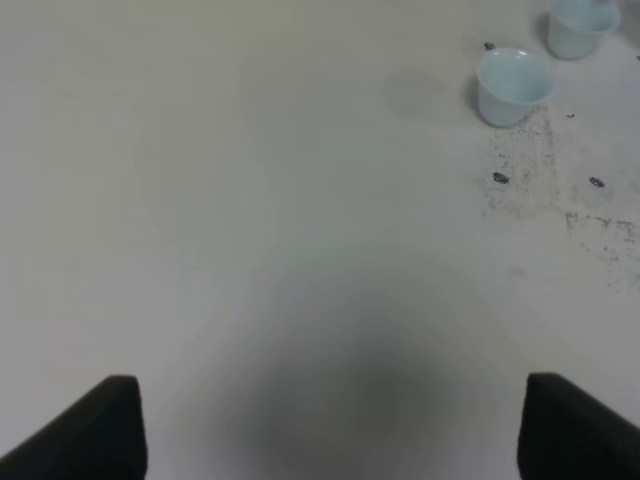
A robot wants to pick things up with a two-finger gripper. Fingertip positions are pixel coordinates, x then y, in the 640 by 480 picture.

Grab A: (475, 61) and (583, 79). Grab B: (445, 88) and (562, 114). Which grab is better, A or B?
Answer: B

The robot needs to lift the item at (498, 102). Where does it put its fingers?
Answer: [[454, 85], [554, 121]]

